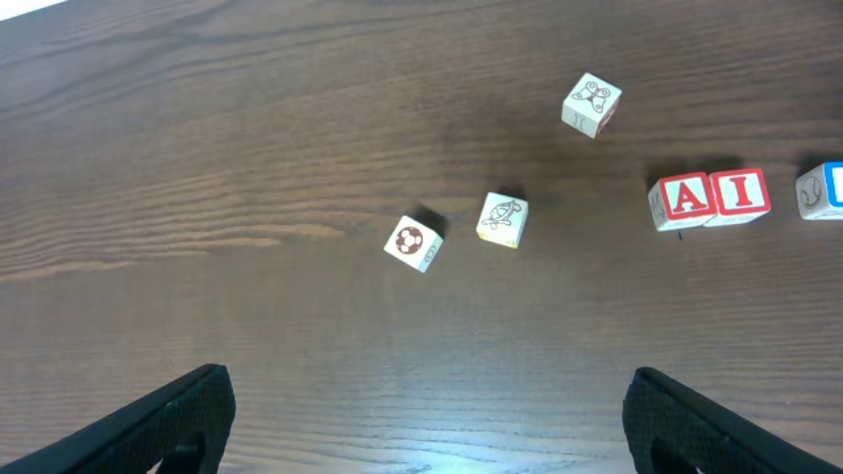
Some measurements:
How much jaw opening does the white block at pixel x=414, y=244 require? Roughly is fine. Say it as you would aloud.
Four centimetres

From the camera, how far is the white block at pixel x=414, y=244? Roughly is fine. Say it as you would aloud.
Thirty-two centimetres

